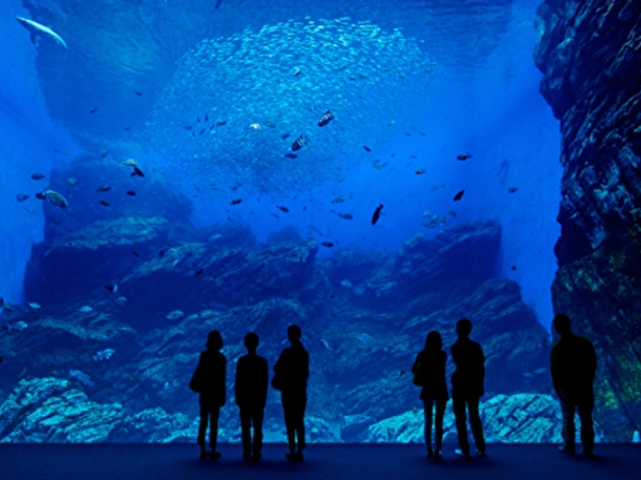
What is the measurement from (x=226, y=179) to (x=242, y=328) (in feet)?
91.1

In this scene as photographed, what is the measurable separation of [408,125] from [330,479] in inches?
1569

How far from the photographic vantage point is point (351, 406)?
20203 millimetres

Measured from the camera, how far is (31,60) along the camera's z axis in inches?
1075

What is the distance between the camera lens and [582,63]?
40.6 feet

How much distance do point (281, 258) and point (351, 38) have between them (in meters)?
14.4

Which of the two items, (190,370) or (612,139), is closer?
(612,139)

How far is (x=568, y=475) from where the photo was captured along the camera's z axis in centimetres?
421

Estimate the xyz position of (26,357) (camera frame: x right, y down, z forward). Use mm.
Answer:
(-14341, 5764, 17572)

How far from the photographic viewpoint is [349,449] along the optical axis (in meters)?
5.23

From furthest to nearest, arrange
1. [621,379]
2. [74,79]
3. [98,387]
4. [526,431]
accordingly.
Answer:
[74,79]
[98,387]
[526,431]
[621,379]

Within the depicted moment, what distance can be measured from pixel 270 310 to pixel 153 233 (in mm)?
11553

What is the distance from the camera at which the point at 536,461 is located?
470cm

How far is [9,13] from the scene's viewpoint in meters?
21.6

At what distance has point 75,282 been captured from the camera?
2451 centimetres

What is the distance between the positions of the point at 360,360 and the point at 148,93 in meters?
27.7

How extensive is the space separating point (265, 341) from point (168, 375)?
522 centimetres

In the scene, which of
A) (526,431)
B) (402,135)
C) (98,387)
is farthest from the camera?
(402,135)

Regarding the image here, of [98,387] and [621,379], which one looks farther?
[98,387]

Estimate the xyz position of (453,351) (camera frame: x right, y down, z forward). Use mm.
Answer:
(1598, 1362, 4875)

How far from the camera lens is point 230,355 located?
752 inches

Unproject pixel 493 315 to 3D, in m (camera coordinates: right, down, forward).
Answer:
(10.19, 4.49, 24.03)

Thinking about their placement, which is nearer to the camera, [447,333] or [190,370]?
[190,370]
